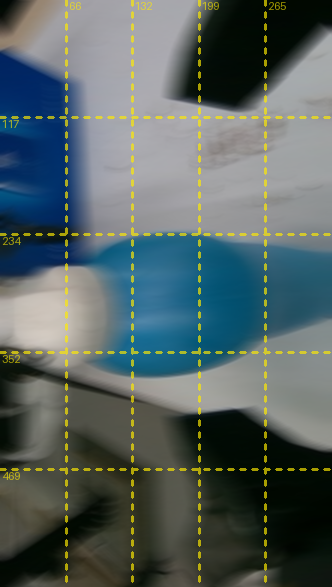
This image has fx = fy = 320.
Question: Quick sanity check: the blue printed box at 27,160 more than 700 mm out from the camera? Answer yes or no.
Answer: no

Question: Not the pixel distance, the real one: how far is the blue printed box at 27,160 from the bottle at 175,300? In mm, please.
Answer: approximately 343 mm

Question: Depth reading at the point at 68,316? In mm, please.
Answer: approximately 92 mm

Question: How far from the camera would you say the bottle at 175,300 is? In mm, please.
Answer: approximately 98 mm

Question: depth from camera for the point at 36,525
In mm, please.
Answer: approximately 2154 mm

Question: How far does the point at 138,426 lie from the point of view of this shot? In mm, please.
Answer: approximately 1383 mm

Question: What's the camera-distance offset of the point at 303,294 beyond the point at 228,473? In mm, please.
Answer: approximately 71 mm

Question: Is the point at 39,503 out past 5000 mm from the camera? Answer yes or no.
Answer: no

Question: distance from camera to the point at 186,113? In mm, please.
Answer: approximately 292 mm

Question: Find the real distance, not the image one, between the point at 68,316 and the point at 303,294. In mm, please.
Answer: approximately 98 mm

